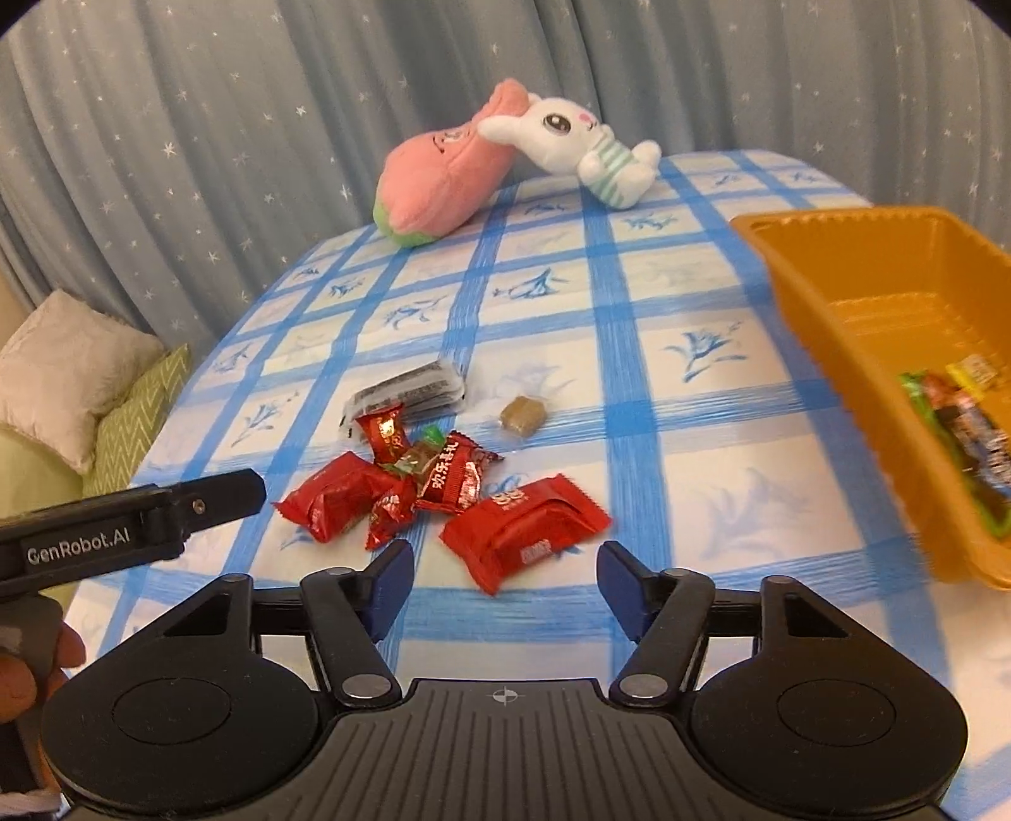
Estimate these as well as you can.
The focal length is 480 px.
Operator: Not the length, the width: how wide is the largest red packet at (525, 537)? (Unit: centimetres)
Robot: 3.4 centimetres
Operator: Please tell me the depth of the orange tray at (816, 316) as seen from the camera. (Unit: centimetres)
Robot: 17.9 centimetres
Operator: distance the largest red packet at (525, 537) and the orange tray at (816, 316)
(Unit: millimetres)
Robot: 168 millimetres
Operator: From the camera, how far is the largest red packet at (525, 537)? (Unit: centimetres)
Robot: 19.7 centimetres
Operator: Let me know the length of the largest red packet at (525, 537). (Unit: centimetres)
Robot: 6.4 centimetres
